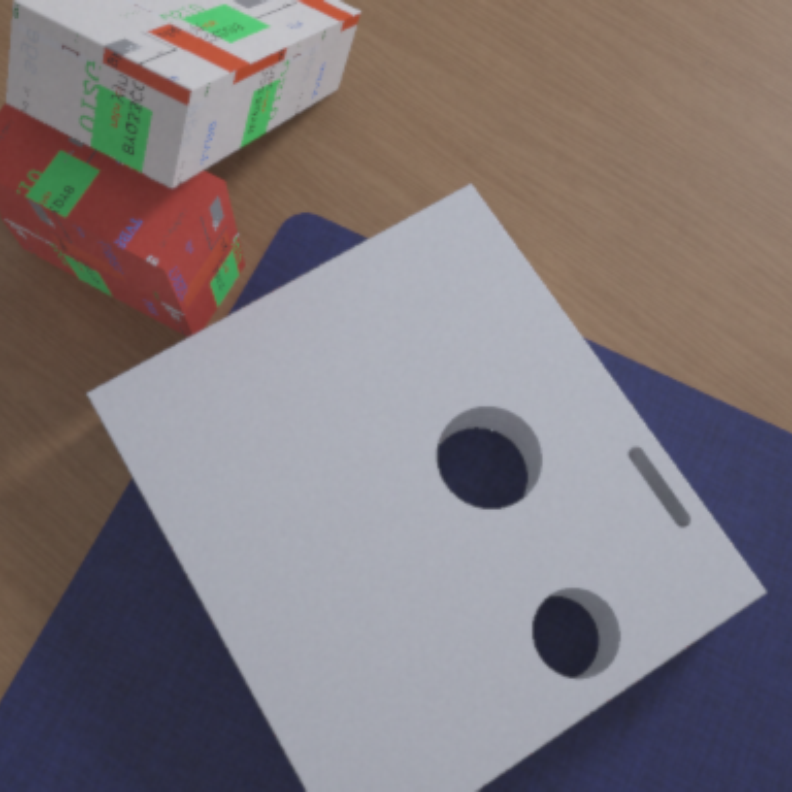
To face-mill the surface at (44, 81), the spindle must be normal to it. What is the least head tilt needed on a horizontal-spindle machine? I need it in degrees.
36°
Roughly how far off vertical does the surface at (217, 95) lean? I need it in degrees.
0°
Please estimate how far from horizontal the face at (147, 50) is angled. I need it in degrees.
36°
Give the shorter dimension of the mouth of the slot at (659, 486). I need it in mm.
7 mm
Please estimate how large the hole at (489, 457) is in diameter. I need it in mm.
43 mm
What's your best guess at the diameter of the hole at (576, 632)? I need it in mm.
34 mm
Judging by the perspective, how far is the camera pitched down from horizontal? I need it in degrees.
72°
